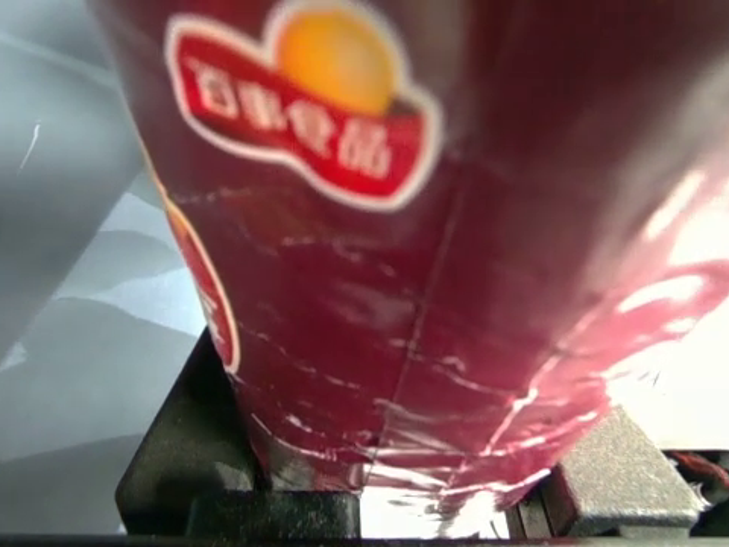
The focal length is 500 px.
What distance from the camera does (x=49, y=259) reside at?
0.736 ft

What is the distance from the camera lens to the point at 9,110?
0.246 m

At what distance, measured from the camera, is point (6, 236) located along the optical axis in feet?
0.719

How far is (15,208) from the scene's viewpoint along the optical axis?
0.743ft

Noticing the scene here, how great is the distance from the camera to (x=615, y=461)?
3.02 inches

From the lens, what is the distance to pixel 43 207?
0.233 metres

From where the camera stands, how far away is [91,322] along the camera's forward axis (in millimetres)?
217

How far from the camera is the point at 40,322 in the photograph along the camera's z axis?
0.210 metres
